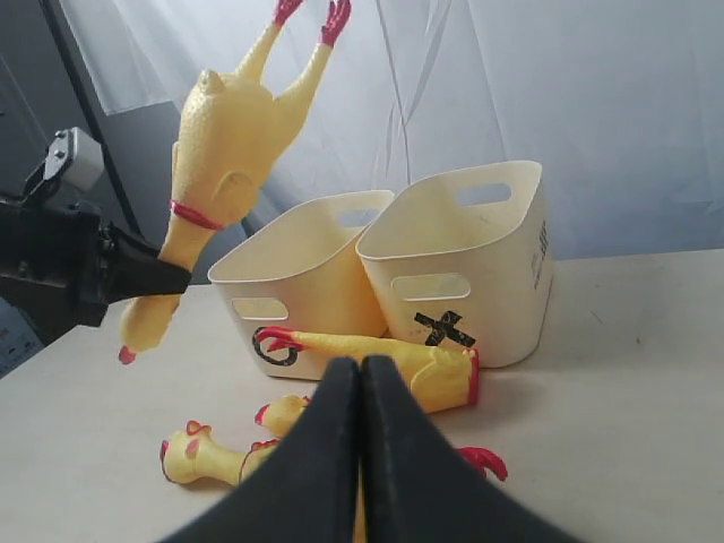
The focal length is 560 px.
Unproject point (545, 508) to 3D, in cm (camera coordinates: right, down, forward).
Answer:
(13.4, 18.8, 40.6)

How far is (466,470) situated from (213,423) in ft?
2.00

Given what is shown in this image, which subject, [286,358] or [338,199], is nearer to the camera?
[286,358]

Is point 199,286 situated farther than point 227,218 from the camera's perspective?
Yes

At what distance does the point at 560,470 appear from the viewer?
0.43 metres

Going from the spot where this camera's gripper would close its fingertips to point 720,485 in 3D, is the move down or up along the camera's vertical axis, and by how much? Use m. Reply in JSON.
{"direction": "down", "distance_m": 0.128}

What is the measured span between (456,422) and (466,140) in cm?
46.9

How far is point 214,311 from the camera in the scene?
36.14 inches

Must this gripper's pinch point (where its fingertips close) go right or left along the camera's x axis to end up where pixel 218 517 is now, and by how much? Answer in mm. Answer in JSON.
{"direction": "left", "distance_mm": 18}

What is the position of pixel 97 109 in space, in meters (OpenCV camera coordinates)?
(-0.559, -0.296, 1.198)

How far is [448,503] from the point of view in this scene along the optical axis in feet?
0.21

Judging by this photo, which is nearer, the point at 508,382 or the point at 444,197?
the point at 508,382

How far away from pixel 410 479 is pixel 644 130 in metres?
0.77

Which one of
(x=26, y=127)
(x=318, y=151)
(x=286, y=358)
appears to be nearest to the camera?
(x=286, y=358)

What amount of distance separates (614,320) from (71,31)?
1150 millimetres

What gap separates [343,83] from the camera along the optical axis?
2.952ft

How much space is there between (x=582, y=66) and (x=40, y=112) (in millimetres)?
1517

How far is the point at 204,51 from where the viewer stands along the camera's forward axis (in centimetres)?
102.1

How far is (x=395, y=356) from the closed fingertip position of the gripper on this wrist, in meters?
0.40

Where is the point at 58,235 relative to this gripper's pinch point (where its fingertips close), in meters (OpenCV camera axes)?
(-0.196, -0.041, 0.242)

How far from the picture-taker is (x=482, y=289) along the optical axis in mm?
520

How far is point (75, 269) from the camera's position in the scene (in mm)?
369

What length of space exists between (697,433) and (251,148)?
0.39 m

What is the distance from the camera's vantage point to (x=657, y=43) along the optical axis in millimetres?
675

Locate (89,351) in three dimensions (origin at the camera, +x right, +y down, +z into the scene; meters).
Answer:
(-0.447, 0.171, 0.931)

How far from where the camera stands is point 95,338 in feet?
3.18

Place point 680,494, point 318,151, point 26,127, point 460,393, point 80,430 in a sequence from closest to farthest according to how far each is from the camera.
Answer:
point 680,494
point 460,393
point 80,430
point 318,151
point 26,127
